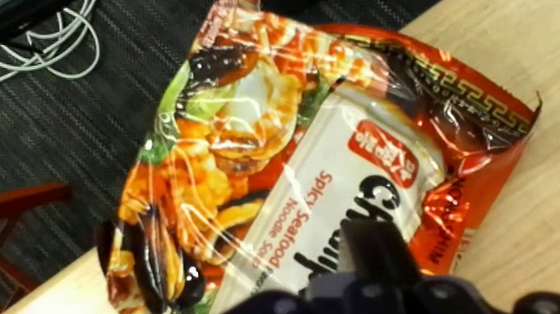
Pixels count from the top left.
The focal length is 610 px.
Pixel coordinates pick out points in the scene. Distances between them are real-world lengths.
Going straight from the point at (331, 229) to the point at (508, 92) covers 8.4cm.
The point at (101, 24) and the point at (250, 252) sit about 119.5cm from each other.
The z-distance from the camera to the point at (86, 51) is 132.6cm.
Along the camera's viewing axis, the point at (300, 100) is 23.0cm out.
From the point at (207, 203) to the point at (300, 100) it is 5.3cm.
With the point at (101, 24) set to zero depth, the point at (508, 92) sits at -108.4cm.
